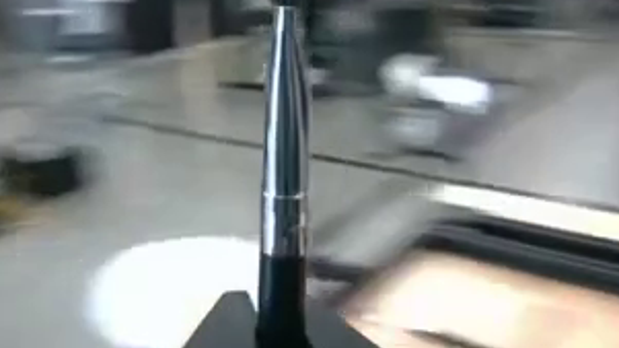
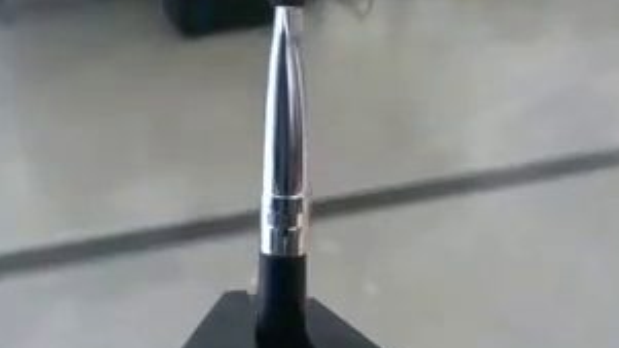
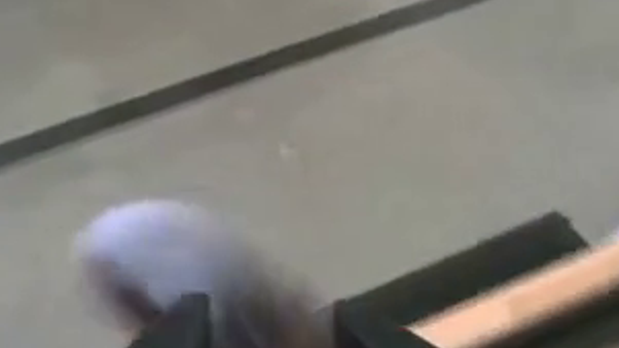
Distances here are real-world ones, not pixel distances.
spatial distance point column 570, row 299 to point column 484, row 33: 152.0 centimetres
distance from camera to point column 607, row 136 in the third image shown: 150.7 centimetres
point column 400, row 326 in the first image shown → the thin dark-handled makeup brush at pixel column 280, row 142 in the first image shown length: 51.1 centimetres
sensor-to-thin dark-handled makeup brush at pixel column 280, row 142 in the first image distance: 9.5 centimetres
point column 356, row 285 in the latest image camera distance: 126.0 centimetres
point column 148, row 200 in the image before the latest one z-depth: 164.3 centimetres
